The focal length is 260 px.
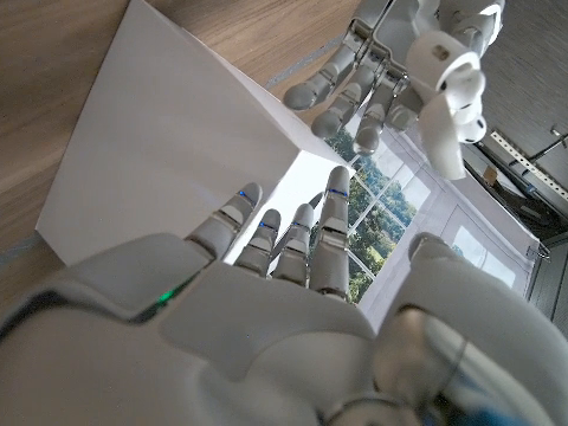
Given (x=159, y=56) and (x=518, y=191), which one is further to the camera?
(x=518, y=191)

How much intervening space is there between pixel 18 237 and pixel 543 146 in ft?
4.560

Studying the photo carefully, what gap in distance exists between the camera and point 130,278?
0.065 metres

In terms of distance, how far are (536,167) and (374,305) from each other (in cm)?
89.6

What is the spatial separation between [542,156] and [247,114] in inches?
48.33

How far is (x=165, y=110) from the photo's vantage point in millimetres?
238

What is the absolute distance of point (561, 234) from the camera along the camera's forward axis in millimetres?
1019

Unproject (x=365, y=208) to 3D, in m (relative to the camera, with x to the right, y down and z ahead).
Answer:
(0.216, -0.010, 0.676)

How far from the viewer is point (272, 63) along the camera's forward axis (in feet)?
1.508

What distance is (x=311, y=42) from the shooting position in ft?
1.666

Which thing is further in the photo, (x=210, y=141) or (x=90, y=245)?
(x=90, y=245)

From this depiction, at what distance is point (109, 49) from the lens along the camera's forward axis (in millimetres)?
260

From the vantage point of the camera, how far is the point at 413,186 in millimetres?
738

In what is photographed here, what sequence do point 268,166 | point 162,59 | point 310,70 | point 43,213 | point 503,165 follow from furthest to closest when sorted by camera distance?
point 503,165
point 310,70
point 43,213
point 162,59
point 268,166

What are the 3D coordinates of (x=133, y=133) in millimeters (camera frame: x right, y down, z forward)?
(-133, -66, 254)

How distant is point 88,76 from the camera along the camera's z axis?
10.39 inches

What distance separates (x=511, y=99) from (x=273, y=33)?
0.943 meters

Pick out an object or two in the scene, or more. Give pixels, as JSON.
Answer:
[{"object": "case", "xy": [451, 105]}]
